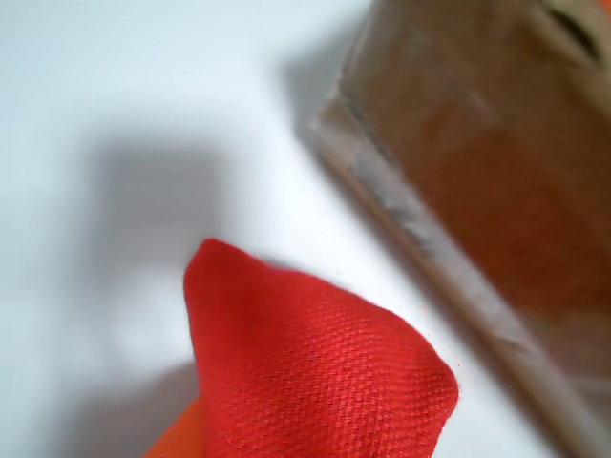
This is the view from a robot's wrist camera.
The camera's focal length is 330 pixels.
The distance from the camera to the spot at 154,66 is 10 cm.
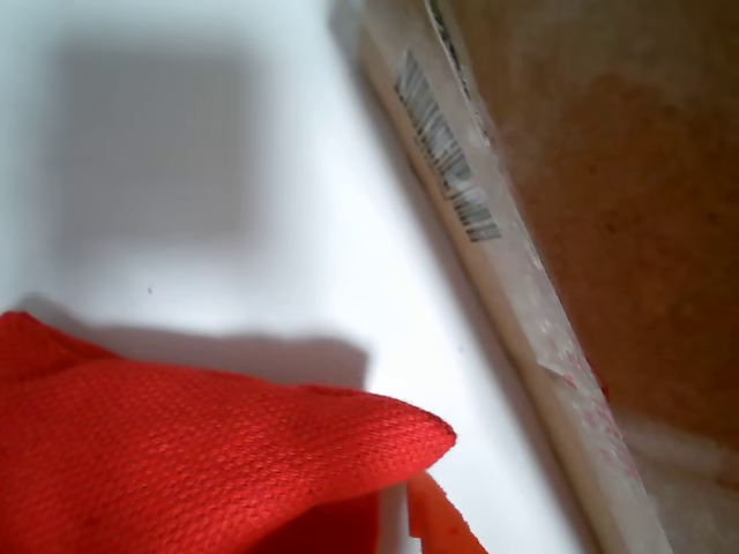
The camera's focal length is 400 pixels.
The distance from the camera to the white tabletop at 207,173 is 8 cm.
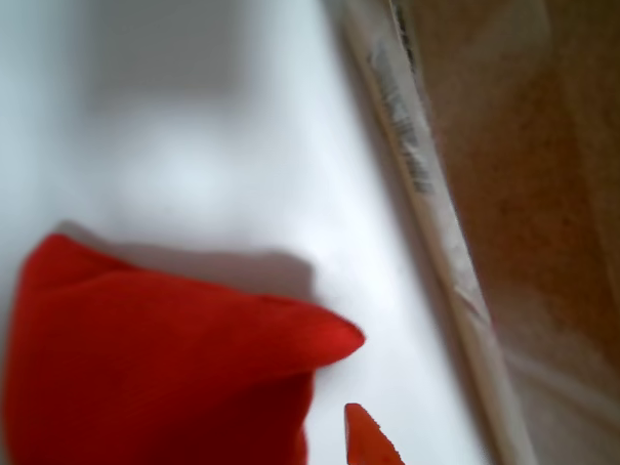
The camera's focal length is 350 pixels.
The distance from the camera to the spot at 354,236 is 11 cm.
